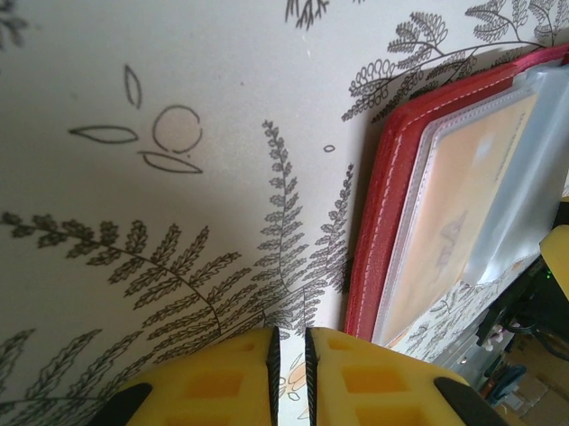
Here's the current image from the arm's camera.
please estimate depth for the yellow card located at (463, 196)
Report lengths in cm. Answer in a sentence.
That's 11.4 cm.
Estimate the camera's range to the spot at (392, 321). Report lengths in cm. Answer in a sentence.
The camera is 13.3 cm from the spot at (392, 321).
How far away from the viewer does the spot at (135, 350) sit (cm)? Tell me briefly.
6.6 cm or so.
